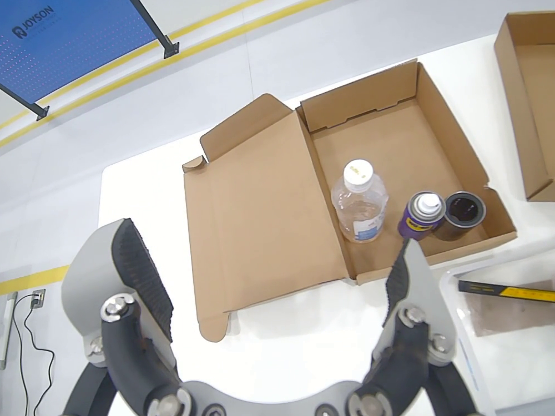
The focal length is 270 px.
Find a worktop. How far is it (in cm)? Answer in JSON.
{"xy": [154, 202], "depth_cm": 57.8}
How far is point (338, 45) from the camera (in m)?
1.618
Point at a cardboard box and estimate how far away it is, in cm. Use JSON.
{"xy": [387, 117], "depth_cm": 48.4}
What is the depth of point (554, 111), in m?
0.404
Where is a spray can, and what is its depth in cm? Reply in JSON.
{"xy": [422, 215], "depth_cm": 32.4}
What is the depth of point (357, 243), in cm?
43.2
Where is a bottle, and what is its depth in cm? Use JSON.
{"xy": [360, 202], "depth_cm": 30.3}
